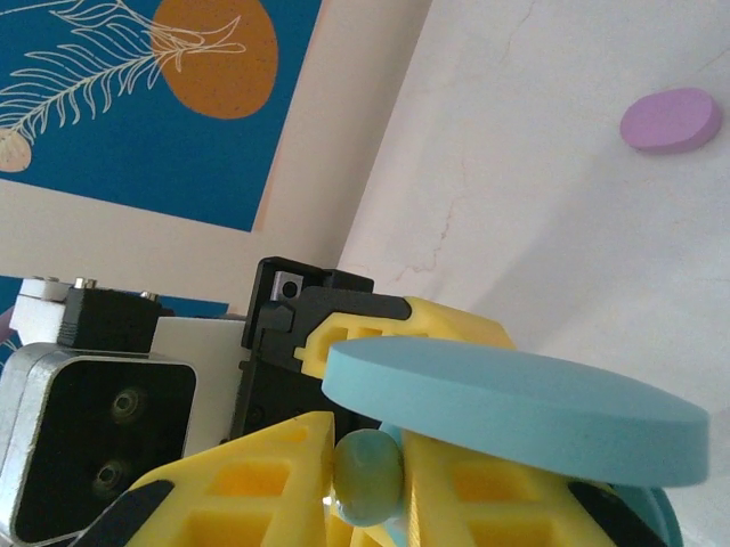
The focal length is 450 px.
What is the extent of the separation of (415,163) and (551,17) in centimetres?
21.5

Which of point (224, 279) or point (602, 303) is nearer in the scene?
point (602, 303)

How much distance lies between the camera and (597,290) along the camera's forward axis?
1.181ft

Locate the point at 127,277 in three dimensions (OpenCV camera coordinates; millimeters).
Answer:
(-330, 6, 624)

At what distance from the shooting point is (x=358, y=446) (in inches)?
3.47

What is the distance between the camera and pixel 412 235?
0.564 meters

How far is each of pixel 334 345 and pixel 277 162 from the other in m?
0.614

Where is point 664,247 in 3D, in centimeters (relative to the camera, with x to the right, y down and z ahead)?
(22.0, -1.9, 32.4)

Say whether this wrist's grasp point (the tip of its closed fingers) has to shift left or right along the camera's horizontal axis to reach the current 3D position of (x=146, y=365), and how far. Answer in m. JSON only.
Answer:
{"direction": "left", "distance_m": 0.056}

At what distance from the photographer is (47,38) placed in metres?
0.485

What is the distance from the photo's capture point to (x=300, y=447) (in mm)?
74

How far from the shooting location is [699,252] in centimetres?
30.6

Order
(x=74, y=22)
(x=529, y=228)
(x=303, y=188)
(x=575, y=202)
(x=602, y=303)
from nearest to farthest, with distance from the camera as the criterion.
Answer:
1. (x=602, y=303)
2. (x=575, y=202)
3. (x=529, y=228)
4. (x=74, y=22)
5. (x=303, y=188)

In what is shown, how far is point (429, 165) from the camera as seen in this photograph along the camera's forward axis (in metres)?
0.558

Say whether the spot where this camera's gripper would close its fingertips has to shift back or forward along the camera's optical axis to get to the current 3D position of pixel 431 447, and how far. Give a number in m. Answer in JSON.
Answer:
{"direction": "back", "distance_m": 0.020}

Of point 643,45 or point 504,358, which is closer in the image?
point 504,358

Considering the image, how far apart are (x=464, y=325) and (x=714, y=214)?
29.3 centimetres

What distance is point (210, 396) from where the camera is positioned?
148mm

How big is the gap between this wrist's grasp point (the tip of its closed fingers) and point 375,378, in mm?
36

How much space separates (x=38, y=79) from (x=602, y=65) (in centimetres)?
58.3

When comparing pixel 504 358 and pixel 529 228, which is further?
pixel 529 228

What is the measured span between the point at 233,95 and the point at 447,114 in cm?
28.3

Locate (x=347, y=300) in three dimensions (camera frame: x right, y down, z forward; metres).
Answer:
(-0.004, 0.007, 0.124)

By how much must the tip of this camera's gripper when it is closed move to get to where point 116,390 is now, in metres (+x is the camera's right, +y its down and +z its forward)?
(-0.060, -0.005, 0.013)

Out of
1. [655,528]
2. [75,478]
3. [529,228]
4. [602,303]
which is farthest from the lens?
[529,228]

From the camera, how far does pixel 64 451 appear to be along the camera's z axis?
98mm

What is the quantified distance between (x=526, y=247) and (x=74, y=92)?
1.739ft
